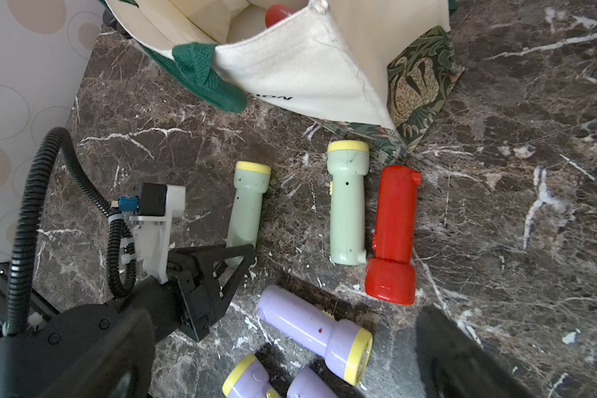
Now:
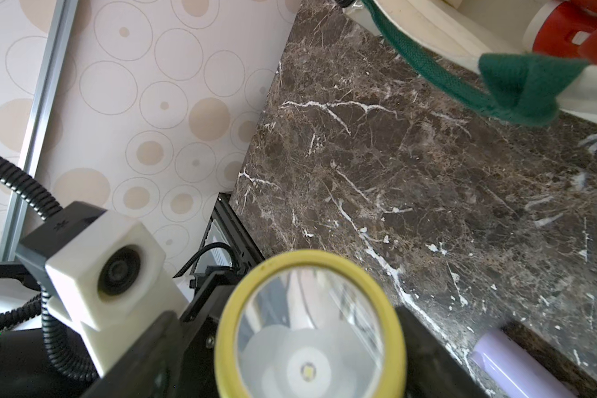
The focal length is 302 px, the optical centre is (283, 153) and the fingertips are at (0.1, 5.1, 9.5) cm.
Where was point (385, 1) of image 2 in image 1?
[126, 19]
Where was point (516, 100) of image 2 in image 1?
[195, 76]
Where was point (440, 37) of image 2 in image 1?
[168, 45]
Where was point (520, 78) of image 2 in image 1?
[190, 58]
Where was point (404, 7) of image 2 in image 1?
[144, 24]
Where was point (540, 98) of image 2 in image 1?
[204, 71]
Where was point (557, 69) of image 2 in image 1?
[203, 48]
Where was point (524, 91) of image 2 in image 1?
[195, 67]
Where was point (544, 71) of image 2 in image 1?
[197, 50]
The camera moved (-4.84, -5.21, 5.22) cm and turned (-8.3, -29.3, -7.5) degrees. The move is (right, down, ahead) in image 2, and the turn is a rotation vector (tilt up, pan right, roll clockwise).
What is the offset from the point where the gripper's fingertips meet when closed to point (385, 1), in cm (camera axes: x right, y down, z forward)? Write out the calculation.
Match in image 1: (126, 19)
Lens distortion: small
Corrected for the turn = (126, 19) rotated by (8.3, 29.3, 7.5) degrees = (308, -29)
Parallax in x = 308 - 385 = -77 px
Pixels from centre = 308 - 283 = 25 px
Depth = (focal length * move right - pixels from centre * move ahead) / parallax = (302 * (-4.84) - 25 * 5.22) / (-77) = (-1461.68 - 130.5) / (-77) = -1592.18 / (-77) = 20.7 cm
Right of the camera: about 6.9 cm
Down from the camera: about -9.7 cm
From the fingertips = (right, down, depth) - fingertips = (6.9, -9.7, 20.7) - (0.1, 5.1, 9.5) = (6.8, -14.8, 11.2) cm
Is that point where the fingertips would close? no
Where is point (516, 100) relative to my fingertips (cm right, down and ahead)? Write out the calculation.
Match in image 1: (195, 76)
Lens distortion: small
Corrected for the turn = (195, 76) rotated by (8.3, 29.3, 7.5) degrees = (367, 26)
Parallax in x = 367 - 516 = -149 px
Pixels from centre = 367 - 283 = 84 px
Depth = (focal length * move right - pixels from centre * move ahead) / parallax = (302 * (-4.84) - 84 * 5.22) / (-149) = (-1461.68 - 438.48) / (-149) = -1900.16 / (-149) = 12.8 cm
Right of the camera = (x - centre x) * depth / focal length = (516 - 283) * 12.8 / 302 = 9.9 cm
Down from the camera = (y - centre y) * depth / focal length = (100 - 153) * 12.8 / 302 = -2.2 cm
From the fingertips = (right, down, depth) - fingertips = (9.9, -2.2, 12.8) - (0.1, 5.1, 9.5) = (9.8, -7.3, 3.3) cm
Is that point where the fingertips would close? no
